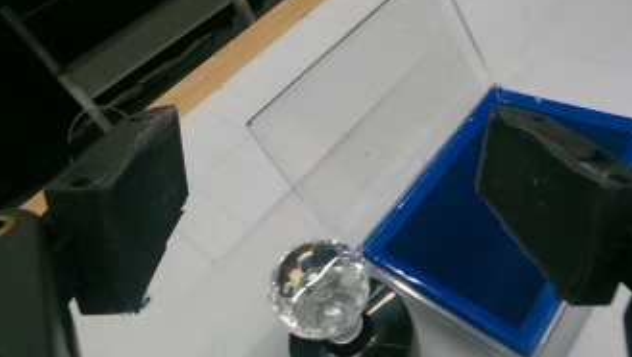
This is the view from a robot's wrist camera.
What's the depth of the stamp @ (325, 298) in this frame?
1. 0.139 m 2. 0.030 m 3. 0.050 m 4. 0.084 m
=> 1
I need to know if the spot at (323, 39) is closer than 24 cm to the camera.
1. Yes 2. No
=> 2
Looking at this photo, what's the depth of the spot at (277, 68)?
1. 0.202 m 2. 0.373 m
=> 2
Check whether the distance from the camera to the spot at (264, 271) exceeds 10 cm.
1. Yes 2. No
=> 1
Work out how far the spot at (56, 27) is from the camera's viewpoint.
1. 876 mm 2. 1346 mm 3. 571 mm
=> 2
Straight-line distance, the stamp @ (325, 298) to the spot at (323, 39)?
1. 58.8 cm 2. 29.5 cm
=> 2
